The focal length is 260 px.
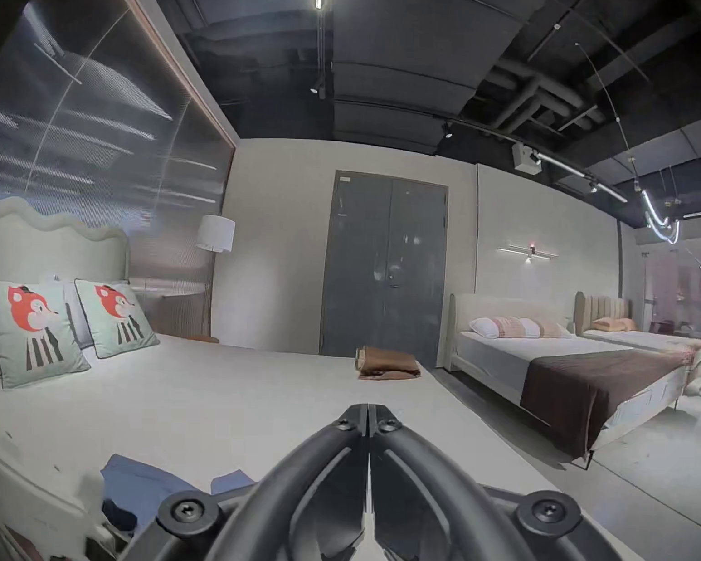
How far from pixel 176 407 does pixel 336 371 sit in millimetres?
692

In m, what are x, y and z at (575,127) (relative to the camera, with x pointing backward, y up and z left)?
(-2.433, 2.427, -3.309)

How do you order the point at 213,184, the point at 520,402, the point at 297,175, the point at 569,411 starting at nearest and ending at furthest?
the point at 569,411, the point at 520,402, the point at 213,184, the point at 297,175

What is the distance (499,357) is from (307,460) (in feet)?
7.38

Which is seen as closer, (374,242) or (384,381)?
(384,381)

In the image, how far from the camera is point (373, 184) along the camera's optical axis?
118.95 inches

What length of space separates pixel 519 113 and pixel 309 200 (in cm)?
307.8

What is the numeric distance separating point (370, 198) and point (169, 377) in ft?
9.09

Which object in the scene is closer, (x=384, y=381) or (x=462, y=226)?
(x=384, y=381)

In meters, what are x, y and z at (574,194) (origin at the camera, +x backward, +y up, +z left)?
(-3.137, 1.565, -3.784)

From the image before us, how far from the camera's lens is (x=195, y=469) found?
353 mm

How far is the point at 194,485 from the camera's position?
1.013ft

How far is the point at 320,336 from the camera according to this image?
292.7 cm

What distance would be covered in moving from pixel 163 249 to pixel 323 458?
97.71 inches

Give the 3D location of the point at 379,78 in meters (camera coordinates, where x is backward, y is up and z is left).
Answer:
(-1.879, 1.842, -0.213)

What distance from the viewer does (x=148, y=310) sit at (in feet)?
5.62

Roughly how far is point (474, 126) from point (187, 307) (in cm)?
359.5

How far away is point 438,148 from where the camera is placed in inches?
122.49

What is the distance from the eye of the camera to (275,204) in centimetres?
295.5

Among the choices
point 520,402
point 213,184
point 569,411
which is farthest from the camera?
point 213,184

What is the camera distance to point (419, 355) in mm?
2978

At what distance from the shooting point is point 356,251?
2982 mm

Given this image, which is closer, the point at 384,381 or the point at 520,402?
the point at 384,381
